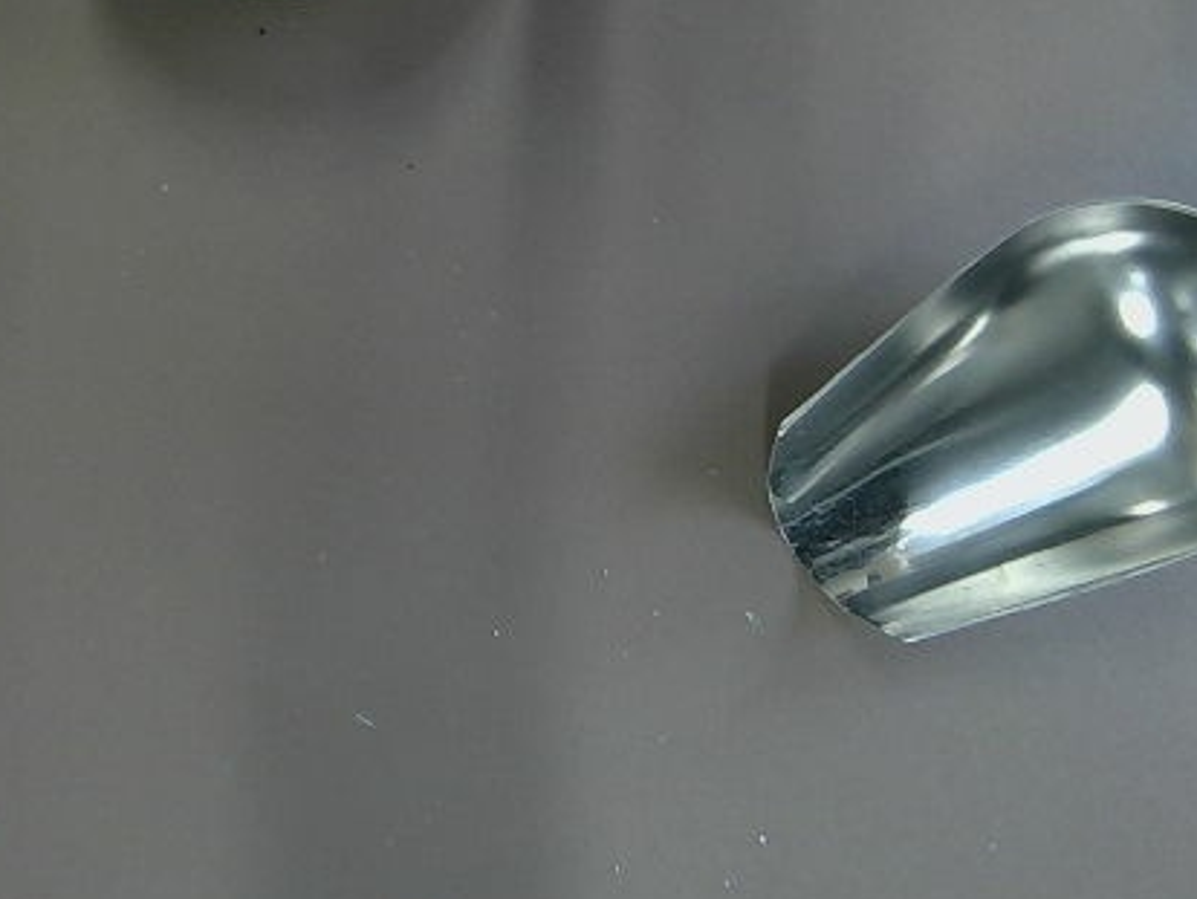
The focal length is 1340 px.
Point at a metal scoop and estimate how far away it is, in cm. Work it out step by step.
Location: (1097, 406)
Endpoints: (1064, 212), (1178, 555)
Size in the image = √((1178 − 1064)² + (555 − 212)²) = 361 px
Physical size ≈ 9.6 cm
Distance from the camera = focal length × physical size / size in the image = 1340 × 9.6 / 361 = 35.6 cm
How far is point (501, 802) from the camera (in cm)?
39.2
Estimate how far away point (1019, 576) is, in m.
0.37
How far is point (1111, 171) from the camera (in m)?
0.40
